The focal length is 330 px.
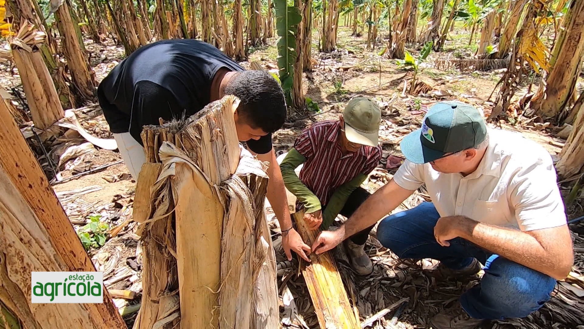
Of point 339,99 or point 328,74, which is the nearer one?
point 339,99

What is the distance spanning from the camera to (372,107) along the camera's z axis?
7.26 feet

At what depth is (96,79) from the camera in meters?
5.91

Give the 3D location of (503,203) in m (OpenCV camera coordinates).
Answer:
(1.12, 0.21, 1.72)

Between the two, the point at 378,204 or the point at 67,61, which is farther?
the point at 67,61

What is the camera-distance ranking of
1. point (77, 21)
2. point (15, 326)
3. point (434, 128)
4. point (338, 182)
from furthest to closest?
1. point (77, 21)
2. point (338, 182)
3. point (434, 128)
4. point (15, 326)

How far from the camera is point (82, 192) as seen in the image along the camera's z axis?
10.4 feet

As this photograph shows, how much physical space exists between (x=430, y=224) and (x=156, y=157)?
1798mm

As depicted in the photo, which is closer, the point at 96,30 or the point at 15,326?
the point at 15,326

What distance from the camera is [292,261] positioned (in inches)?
92.8

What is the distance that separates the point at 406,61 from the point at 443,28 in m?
7.19

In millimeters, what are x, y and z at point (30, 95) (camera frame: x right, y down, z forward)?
(-2961, -776, 3678)

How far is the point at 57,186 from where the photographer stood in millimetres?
3311

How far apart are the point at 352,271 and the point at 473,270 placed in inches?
32.3

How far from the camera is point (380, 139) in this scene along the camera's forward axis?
4297 mm

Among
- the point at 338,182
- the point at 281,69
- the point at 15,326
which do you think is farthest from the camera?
the point at 281,69

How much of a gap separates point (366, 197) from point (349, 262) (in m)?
0.50

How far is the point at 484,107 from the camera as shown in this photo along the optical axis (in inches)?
207

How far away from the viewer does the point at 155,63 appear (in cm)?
172

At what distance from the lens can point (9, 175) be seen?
71 centimetres

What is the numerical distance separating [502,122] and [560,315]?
11.6 feet

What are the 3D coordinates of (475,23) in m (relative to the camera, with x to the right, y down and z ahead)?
(5.43, -4.16, 9.62)

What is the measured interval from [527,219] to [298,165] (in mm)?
1405
